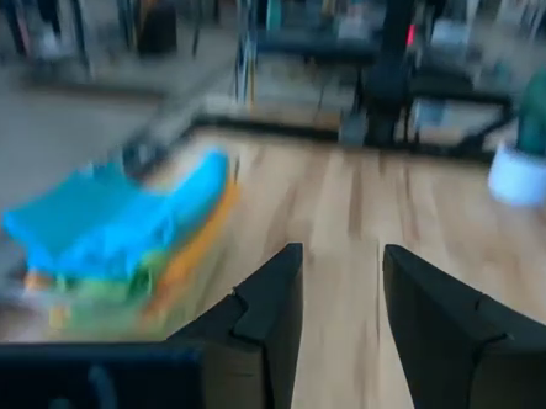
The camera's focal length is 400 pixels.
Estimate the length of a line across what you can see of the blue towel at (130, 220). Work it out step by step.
Actual size ≈ 16.7 cm
Endpoints: (16, 238), (212, 208)
Apparent size = √((212 − 16)² + (238 − 208)²) = 198 px
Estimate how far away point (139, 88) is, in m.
2.863
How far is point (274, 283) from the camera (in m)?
0.080
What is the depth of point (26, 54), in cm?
314.3
